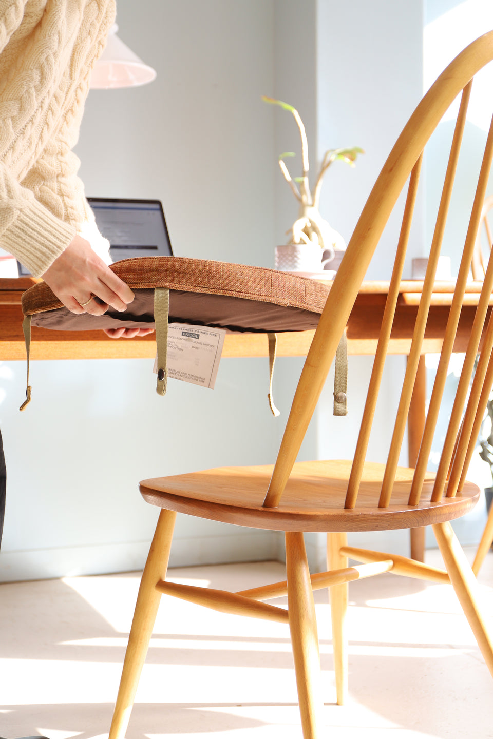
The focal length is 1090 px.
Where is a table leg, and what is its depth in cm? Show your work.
Location: (415, 446)
Edges: (416, 558), (422, 354)
Apparent size = √((422 − 416)² + (558 − 354)²) = 204 px
Real size ≈ 47.4 cm
Depth = focal length × real size ÷ apparent size = 1090 × 47.4 ÷ 204 = 253.3 cm
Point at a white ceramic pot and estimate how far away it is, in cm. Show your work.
Location: (299, 258)
Edges: (275, 257), (328, 260)
Apparent size = √((328 − 275)² + (260 − 257)²) = 53 px
Real size ≈ 9.8 cm
Depth = focal length × real size ÷ apparent size = 1090 × 9.8 ÷ 53 = 201.5 cm
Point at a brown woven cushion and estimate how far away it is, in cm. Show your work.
Location: (195, 298)
Edges: (22, 300), (328, 292)
Apparent size = √((328 − 22)² + (300 − 292)²) = 306 px
Real size ≈ 38.0 cm
Depth = focal length × real size ÷ apparent size = 1090 × 38.0 ÷ 306 = 135.4 cm
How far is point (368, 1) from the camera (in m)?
2.541
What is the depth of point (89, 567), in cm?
250.9
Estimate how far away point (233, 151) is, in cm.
262.2
